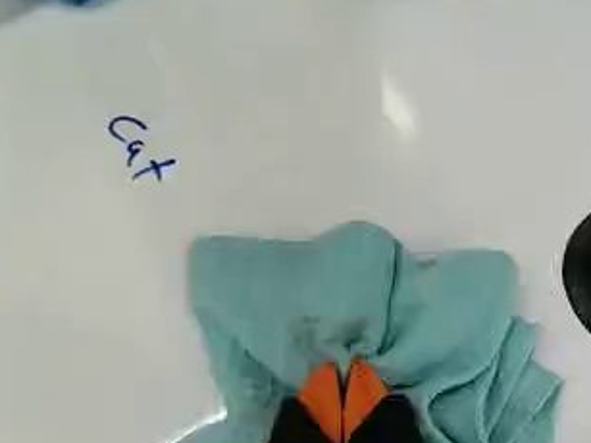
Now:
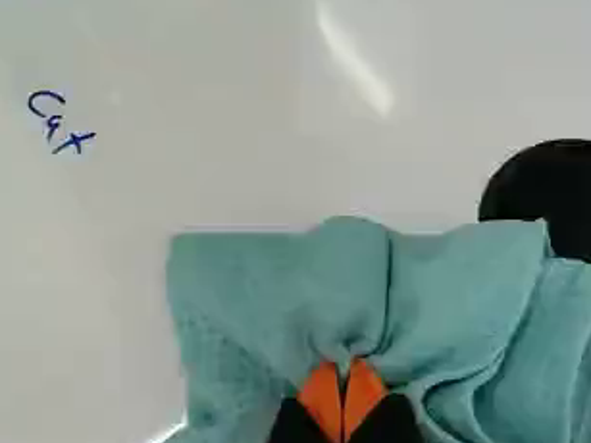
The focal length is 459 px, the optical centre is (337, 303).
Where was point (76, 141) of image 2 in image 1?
[156, 167]
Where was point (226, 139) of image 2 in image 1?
[305, 173]
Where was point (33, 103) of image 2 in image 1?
[114, 127]
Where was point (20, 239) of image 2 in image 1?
[94, 260]
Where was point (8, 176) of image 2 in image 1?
[85, 196]
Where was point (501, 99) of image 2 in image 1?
[585, 149]
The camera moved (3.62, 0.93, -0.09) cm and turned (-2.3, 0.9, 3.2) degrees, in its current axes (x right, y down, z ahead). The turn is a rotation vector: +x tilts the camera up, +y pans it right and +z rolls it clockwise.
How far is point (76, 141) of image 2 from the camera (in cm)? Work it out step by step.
Match in image 1: (156, 167)
Lens distortion: small
With the camera's turn undone = (156, 167) rotated by (2.3, -0.9, -3.2) degrees = (137, 157)
Shift in x = 137 - 76 = 61 px
Pixels from centre = 137 - 337 = -200 px
Depth = (focal length · move right - pixels from centre · move ahead) / shift = (459 · 3.62 - (-200) · (-0.09)) / 61 = (1661.58 - 18) / 61 = 1643.58 / 61 = 26.9 cm
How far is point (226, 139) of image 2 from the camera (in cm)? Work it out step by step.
Match in image 1: (305, 173)
Lens distortion: small
With the camera's turn undone = (305, 173) rotated by (2.3, -0.9, -3.2) degrees = (289, 155)
Shift in x = 289 - 226 = 63 px
Pixels from centre = 289 - 337 = -48 px
Depth = (focal length · move right - pixels from centre · move ahead) / shift = (459 · 3.62 - (-48) · (-0.09)) / 63 = (1661.58 - 4.32) / 63 = 1657.26 / 63 = 26.3 cm
